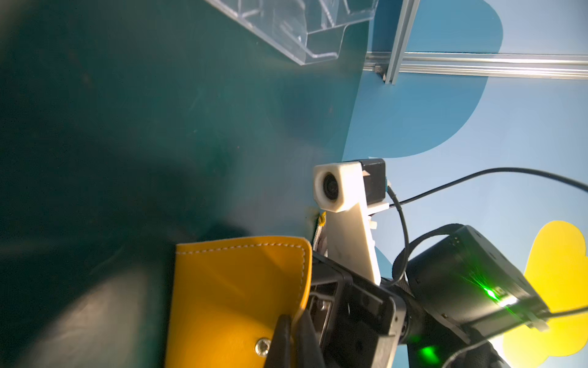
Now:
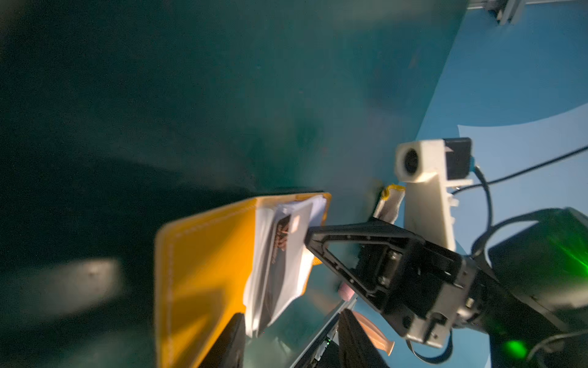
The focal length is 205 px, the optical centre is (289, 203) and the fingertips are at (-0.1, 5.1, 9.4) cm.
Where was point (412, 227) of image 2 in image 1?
[337, 257]
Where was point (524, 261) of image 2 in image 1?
[435, 277]
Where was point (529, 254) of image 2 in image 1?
[439, 272]
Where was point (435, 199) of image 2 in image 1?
[357, 228]
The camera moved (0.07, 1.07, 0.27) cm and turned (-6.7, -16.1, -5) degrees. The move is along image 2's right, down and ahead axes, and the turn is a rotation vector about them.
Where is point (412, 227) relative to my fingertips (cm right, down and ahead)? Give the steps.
Same point in image 1: (337, 257)
Lens distortion: small, but non-square pixels can throw off triangulation
Estimated depth ~ 19.5 cm
Right of the camera ~ 11.7 cm
Down from the camera ~ 2.1 cm
From the fingertips = (right, down, depth) - fingertips = (11.7, 2.1, 19.5) - (-0.1, 5.1, 9.4) = (11.8, -3.0, 10.1) cm
Between the fingers? no
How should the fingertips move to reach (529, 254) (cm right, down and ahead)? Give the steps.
Same point in image 1: (439, 272)
Lens distortion: small, but non-square pixels can throw off triangulation
Estimated depth ~ 15.9 cm
Right of the camera ~ 18.7 cm
Down from the camera ~ 3.6 cm
From the fingertips = (right, down, depth) - fingertips = (18.7, 3.6, 15.9) - (-0.1, 5.1, 9.4) = (18.8, -1.5, 6.5) cm
Between the fingers? no
